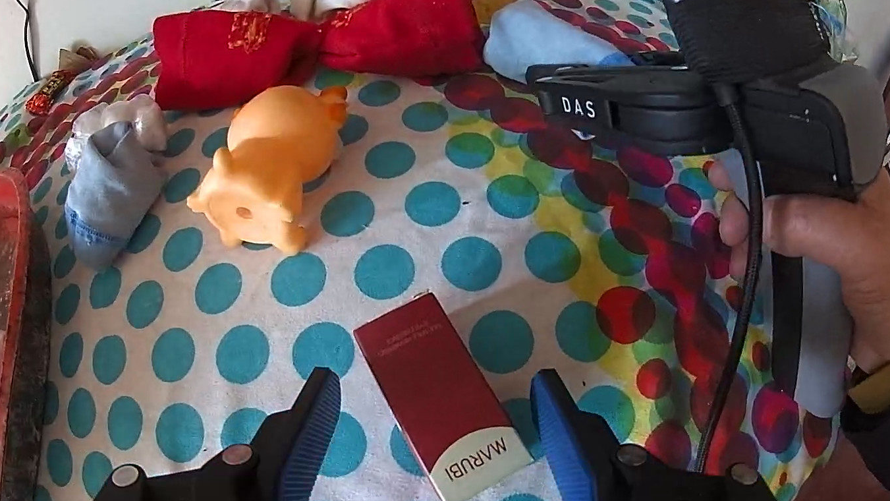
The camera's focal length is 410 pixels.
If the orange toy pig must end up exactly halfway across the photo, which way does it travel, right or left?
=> Right.
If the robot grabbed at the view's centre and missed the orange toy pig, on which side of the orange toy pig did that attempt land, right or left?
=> Right.
